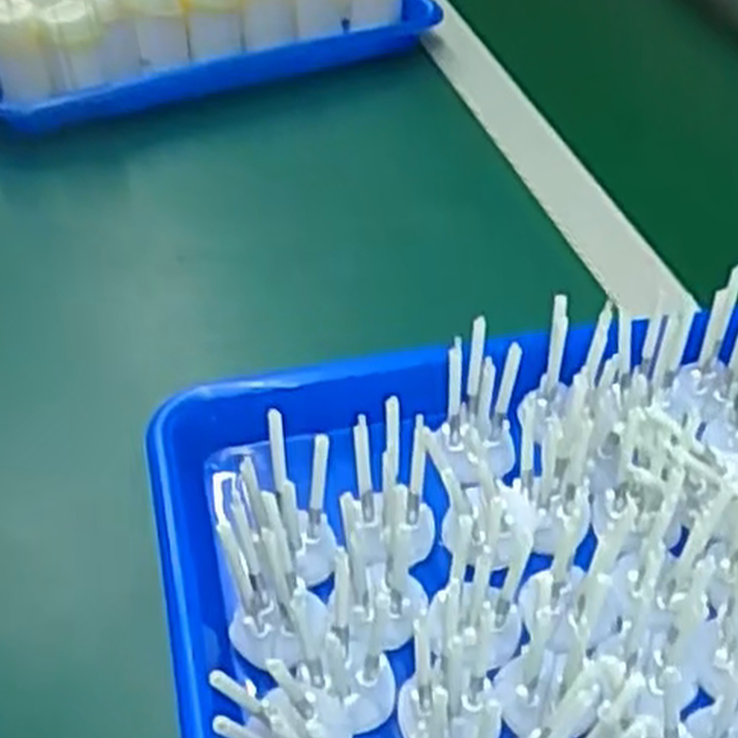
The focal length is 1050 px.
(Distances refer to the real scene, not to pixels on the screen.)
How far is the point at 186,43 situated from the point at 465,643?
0.544 meters

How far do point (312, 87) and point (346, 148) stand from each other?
0.068 metres

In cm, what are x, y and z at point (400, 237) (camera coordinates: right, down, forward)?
(1.8, -7.4, 64.0)

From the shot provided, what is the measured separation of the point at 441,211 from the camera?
0.634m

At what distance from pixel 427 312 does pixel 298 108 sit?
185 mm

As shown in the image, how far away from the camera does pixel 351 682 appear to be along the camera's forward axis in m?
0.368

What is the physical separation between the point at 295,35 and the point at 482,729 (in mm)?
577

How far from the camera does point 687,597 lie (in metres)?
0.384

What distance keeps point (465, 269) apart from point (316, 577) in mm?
268

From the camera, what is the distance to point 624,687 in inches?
12.33

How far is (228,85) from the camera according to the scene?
762 mm

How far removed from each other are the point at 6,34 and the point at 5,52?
2.0cm

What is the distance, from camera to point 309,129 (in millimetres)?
731

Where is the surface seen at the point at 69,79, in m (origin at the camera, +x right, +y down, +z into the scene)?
(-0.206, -0.193, 0.762)

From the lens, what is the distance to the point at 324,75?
77.5 centimetres

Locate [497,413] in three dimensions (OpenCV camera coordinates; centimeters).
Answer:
(5.5, 2.1, 45.4)

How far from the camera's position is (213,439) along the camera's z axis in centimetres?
46.8

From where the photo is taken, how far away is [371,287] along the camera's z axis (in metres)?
0.649
